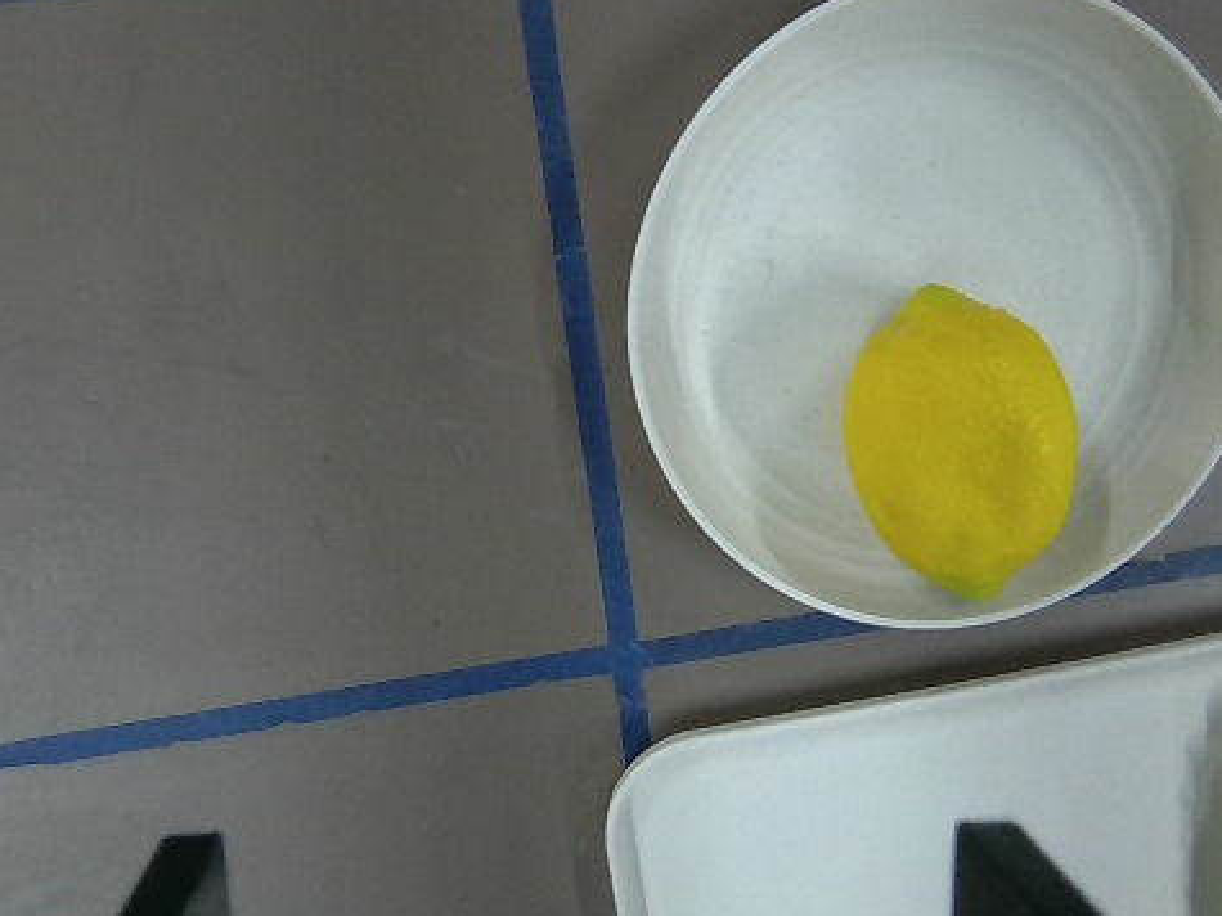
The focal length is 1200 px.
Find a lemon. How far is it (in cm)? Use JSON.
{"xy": [960, 423], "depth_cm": 33.4}
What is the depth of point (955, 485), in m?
0.337
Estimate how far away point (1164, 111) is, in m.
0.365
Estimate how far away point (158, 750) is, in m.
0.400
